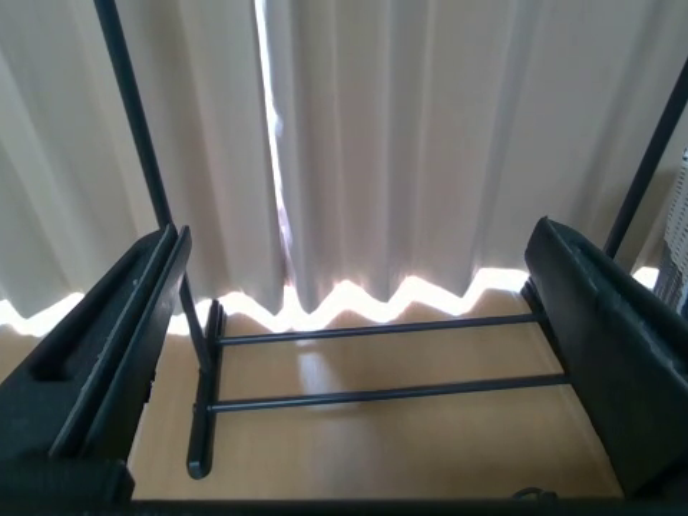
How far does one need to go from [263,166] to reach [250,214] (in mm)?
122

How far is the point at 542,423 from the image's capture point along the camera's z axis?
2.975ft

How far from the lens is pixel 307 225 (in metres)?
0.956

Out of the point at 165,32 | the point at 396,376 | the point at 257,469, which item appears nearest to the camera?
the point at 165,32

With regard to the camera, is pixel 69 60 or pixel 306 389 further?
pixel 306 389

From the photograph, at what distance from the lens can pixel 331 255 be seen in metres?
1.048

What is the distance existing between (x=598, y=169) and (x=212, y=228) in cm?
79.2

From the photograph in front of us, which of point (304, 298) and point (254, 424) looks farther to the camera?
point (304, 298)

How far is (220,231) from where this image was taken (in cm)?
100.4

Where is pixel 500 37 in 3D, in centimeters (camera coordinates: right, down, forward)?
(24.3, -34.4, 74.7)

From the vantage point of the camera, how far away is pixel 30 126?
76.9 cm

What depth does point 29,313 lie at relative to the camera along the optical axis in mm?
1081

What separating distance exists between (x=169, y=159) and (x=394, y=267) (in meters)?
0.523

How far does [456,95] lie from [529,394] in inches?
23.34

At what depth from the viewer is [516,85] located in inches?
32.33

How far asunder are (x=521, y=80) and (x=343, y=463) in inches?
29.20

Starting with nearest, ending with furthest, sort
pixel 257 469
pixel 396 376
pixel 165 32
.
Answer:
1. pixel 165 32
2. pixel 257 469
3. pixel 396 376

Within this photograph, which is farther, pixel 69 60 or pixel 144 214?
pixel 144 214

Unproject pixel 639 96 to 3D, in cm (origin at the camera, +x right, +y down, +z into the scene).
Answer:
(52.4, -28.7, 86.1)

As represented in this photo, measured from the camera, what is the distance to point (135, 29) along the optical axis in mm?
700

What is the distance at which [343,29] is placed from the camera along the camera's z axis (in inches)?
29.24

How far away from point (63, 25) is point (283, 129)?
36.7 cm

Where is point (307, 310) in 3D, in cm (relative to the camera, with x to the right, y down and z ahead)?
(-8.8, 12.0, 109.5)
